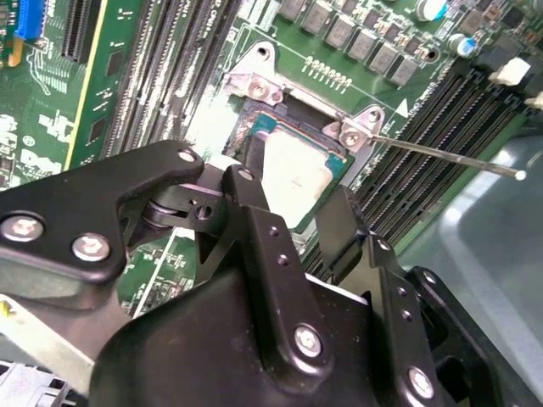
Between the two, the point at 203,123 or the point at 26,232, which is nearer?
the point at 26,232

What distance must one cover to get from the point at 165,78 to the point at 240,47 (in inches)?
1.37

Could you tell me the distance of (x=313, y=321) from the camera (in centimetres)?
6.8

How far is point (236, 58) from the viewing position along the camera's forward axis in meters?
0.14

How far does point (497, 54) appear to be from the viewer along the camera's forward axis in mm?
120

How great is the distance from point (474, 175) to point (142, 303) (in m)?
0.21

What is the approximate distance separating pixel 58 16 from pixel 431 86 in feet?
0.51

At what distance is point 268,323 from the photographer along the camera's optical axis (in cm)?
6.5

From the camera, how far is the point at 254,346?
65 millimetres

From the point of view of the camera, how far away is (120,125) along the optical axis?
152 mm

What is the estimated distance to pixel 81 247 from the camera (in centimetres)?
6.4

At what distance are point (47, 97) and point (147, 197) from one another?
97mm

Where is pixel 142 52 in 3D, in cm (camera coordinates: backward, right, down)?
(-13.7, -5.3, -6.1)

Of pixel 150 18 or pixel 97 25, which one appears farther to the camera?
pixel 150 18

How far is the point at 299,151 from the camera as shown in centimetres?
14.9

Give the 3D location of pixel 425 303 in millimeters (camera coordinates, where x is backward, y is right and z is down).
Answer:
(-108, 50, 33)

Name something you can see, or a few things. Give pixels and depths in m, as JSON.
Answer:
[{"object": "cpu", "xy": [293, 170], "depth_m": 0.155}]

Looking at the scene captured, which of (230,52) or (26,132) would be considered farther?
(26,132)
